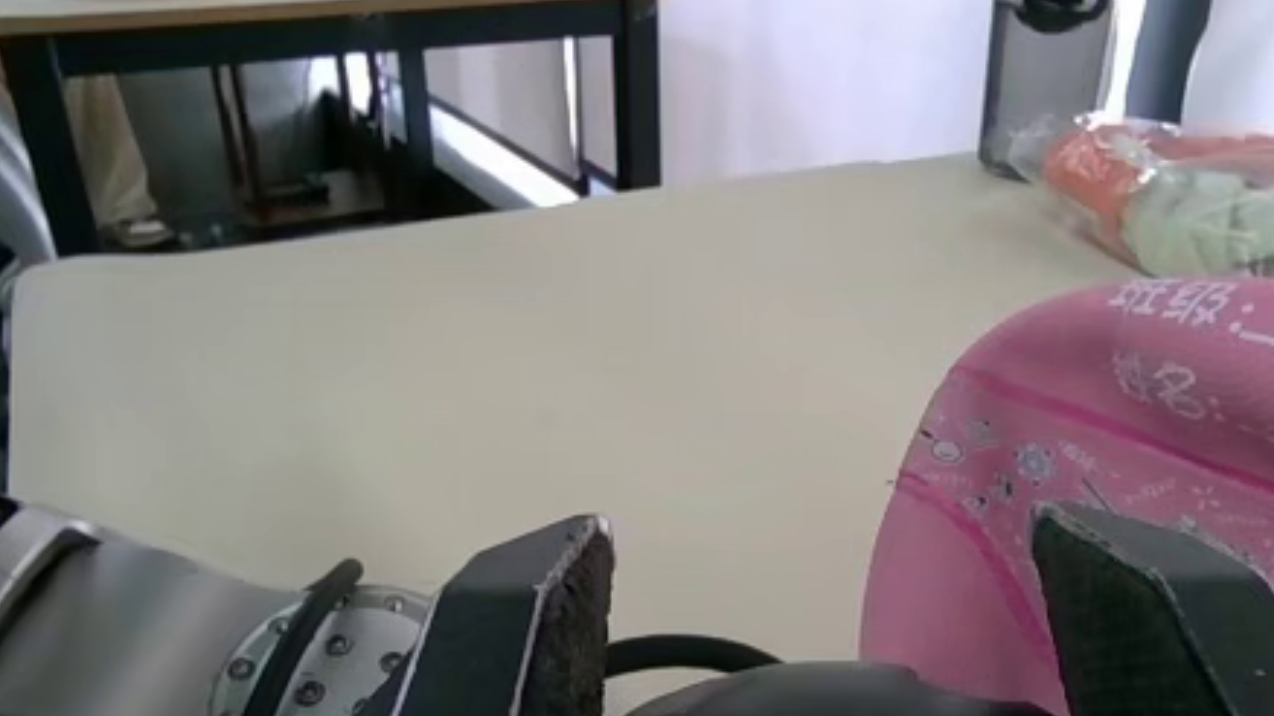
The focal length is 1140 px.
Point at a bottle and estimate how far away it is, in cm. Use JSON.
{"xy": [1048, 42], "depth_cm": 83.4}
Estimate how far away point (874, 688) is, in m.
0.084
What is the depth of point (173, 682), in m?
0.242
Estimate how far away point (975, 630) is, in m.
0.280
